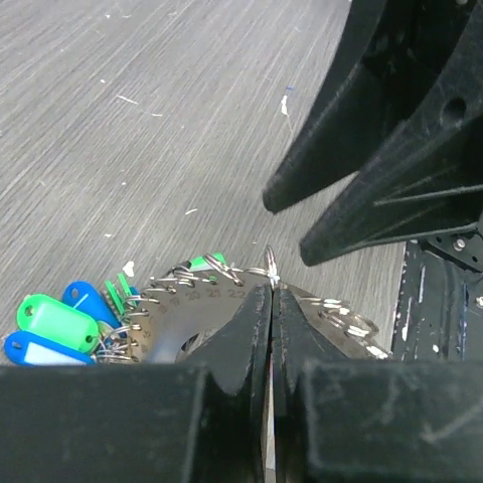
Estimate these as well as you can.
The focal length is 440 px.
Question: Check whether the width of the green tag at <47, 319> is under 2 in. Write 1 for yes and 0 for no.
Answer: 1

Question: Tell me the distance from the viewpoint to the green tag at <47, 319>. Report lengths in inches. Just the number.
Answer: 8.9

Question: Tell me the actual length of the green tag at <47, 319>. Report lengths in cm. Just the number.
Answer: 4.3

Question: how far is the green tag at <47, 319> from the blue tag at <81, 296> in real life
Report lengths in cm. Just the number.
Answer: 2.0

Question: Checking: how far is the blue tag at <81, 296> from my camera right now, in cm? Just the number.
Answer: 23.8

